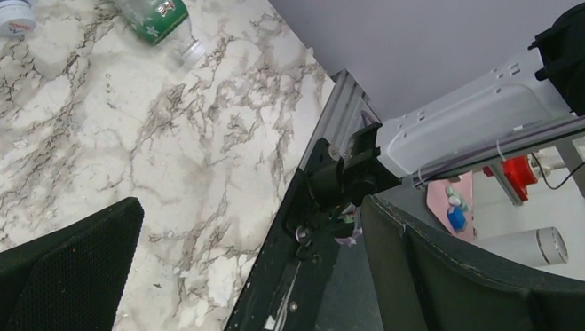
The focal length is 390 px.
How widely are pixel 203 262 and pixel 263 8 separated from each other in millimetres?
458

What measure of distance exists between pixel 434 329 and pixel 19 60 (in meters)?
0.412

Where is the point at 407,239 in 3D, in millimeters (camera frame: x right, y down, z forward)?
(31, 20, 108)

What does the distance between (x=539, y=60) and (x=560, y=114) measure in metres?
0.054

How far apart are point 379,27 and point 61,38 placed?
54.0 cm

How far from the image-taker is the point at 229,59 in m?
0.566

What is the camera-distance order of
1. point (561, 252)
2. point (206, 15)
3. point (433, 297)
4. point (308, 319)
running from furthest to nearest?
1. point (561, 252)
2. point (206, 15)
3. point (308, 319)
4. point (433, 297)

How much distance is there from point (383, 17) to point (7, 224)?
65.1 cm

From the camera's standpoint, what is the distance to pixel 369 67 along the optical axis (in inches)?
30.95

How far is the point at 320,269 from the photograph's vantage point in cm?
56.2

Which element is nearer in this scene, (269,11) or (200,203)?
(200,203)

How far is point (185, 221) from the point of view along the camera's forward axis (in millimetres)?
426

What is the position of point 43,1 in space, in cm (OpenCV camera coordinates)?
(-26.1, -17.3, 38.2)

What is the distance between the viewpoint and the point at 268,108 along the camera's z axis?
1.950ft

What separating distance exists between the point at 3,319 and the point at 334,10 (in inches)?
29.19

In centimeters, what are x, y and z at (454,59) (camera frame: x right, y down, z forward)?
(29.8, -19.5, 72.0)

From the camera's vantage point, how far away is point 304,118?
65.5 cm

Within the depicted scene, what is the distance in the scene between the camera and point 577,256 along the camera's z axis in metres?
2.280

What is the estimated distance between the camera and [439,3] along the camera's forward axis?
65.9 centimetres

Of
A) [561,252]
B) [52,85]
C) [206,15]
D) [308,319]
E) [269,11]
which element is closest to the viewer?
[52,85]

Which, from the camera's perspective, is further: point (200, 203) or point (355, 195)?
point (355, 195)

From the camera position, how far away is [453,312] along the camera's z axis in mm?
83
